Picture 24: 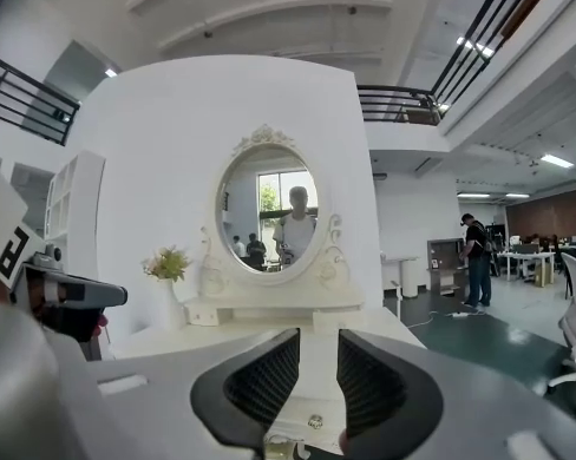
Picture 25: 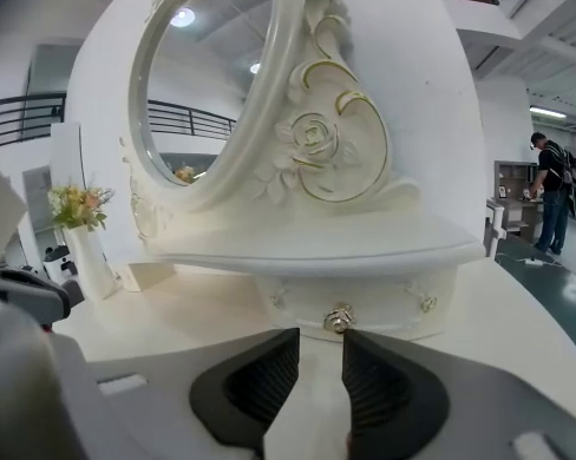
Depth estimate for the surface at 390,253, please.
Depth: 9.1 centimeters.
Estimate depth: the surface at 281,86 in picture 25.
Roughly 20.2 centimeters from the viewpoint.
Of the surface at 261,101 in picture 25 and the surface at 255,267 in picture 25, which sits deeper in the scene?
The surface at 261,101 in picture 25 sits farther back.
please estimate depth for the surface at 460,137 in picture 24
157.5 centimeters or so.
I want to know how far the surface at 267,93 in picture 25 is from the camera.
About 21.0 centimeters from the camera.
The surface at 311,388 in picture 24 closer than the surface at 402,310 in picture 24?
yes
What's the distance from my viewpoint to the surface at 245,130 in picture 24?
Maybe 82.4 centimeters.
